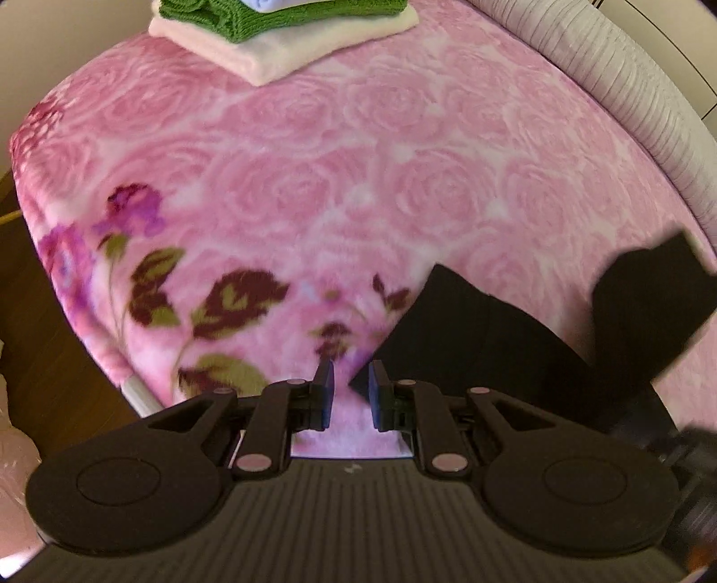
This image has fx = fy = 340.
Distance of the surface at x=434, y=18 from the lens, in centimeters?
Roughly 42.2 centimeters.

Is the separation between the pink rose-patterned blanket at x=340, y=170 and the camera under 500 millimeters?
yep

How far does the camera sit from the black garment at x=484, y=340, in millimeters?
I'd say 226 millimeters.

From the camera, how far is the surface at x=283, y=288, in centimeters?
21.6 centimeters or so.

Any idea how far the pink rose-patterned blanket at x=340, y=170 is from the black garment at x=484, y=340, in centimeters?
They're about 17.3 centimeters apart.

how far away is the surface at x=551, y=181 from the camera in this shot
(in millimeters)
The surface at x=551, y=181 sits about 330 millimeters away.

